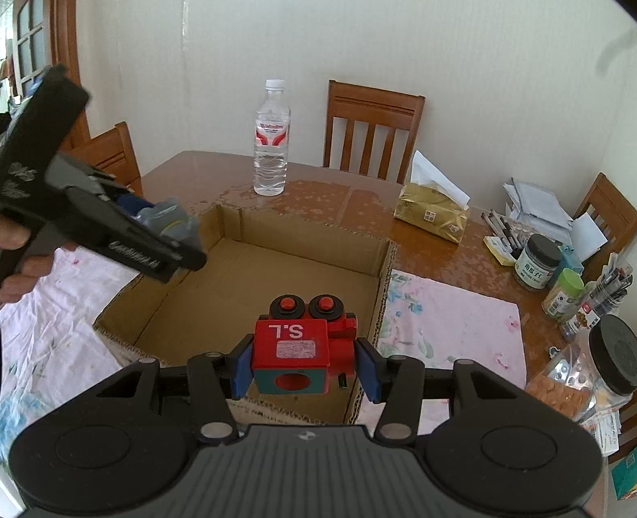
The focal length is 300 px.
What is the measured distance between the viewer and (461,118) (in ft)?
3.466

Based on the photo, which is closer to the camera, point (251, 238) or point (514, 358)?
point (514, 358)

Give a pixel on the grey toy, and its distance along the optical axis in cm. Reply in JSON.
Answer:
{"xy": [171, 221], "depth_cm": 22.5}

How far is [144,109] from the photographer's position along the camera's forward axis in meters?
1.353

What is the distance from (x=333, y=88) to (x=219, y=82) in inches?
21.90

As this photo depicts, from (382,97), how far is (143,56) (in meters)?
1.255

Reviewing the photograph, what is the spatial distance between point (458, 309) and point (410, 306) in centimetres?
7.5

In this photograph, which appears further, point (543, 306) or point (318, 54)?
point (318, 54)

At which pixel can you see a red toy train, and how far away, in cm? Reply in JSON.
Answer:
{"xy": [303, 345], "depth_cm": 12.0}

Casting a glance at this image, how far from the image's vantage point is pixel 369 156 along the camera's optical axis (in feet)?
3.948

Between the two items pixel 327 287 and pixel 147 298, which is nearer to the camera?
pixel 147 298

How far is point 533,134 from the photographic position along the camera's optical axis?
3.218ft

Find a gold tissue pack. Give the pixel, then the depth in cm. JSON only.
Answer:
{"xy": [433, 215], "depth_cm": 49.9}

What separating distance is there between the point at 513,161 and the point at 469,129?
9.81 inches

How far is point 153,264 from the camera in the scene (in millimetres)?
164

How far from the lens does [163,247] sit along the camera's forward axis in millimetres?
170

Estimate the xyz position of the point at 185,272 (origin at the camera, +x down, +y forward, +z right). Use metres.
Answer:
(0.016, 0.365, -0.171)

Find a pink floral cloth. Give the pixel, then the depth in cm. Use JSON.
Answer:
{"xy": [452, 319], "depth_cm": 37.1}

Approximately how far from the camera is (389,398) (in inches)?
2.80

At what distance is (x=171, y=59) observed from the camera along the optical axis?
1.142 meters

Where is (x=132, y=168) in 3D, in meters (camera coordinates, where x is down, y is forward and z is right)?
(-0.223, 0.607, -0.442)
